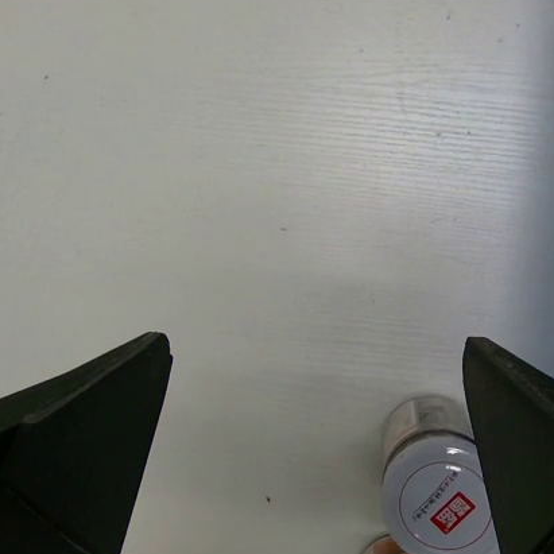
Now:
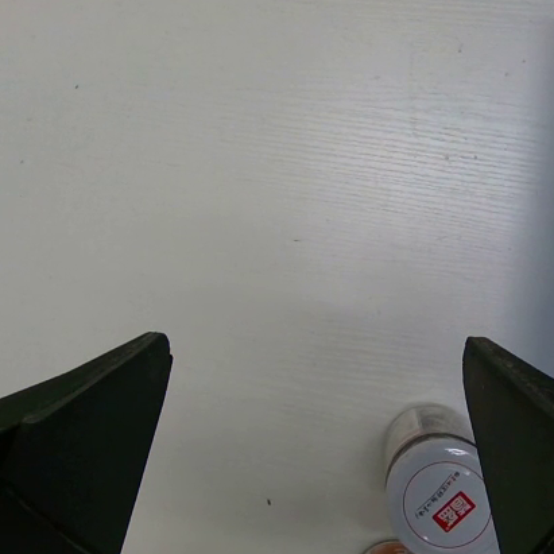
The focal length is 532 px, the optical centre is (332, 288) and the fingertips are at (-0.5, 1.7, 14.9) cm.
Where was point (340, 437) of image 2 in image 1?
[338, 430]
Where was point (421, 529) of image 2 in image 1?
[419, 531]
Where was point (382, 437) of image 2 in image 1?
[381, 429]
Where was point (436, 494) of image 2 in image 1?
[433, 495]
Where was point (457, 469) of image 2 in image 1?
[455, 469]
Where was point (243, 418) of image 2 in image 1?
[240, 411]
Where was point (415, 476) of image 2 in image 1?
[412, 476]
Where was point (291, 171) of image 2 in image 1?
[274, 156]
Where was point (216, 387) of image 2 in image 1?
[213, 379]
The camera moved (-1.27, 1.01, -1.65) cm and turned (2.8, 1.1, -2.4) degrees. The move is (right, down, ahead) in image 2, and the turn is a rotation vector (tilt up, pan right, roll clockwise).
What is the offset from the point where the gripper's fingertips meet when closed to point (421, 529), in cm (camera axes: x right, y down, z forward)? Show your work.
Match in image 1: (419, 531)
Lens distortion: small
Without the rotation = (419, 531) rotated by (-2.8, -1.1, 2.4) degrees = (400, 566)
Parallax in y = 566 - 529 = 37 px
Pixels from centre = 566 - 288 = 278 px
Depth = (focal length * move down - pixels from centre * move ahead) / parallax = (532 * 1.01 - 278 * (-1.65)) / 37 = (537.32 - (-458.7)) / 37 = 996.02 / 37 = 26.9 cm
Right of the camera = (x - centre x) * depth / focal length = (421 - 332) * 26.9 / 532 = 4.5 cm
Down from the camera = (y - centre y) * depth / focal length = (529 - 288) * 26.9 / 532 = 12.2 cm
From the fingertips = (right, down, depth) - fingertips = (4.5, 12.2, 26.9) - (-0.5, 1.7, 14.9) = (5.0, 10.5, 12.0) cm
Would closing now pinch that exact spot? no
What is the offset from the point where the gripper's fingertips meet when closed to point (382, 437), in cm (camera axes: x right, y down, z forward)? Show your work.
Match in image 1: (381, 429)
Lens distortion: small
Without the rotation = (381, 429) rotated by (-2.8, -1.1, 2.4) degrees = (365, 459)
Parallax in y = 459 - 437 = 22 px
Pixels from centre = 459 - 288 = 171 px
Depth = (focal length * move down - pixels from centre * move ahead) / parallax = (532 * 1.01 - 171 * (-1.65)) / 22 = (537.32 - (-282.15)) / 22 = 819.47 / 22 = 37.2 cm
Right of the camera = (x - centre x) * depth / focal length = (382 - 332) * 37.2 / 532 = 3.5 cm
Down from the camera = (y - centre y) * depth / focal length = (437 - 288) * 37.2 / 532 = 10.4 cm
From the fingertips = (right, down, depth) - fingertips = (3.5, 10.4, 37.2) - (-0.5, 1.7, 14.9) = (4.0, 8.7, 22.3) cm
Would closing now pinch that exact spot? no
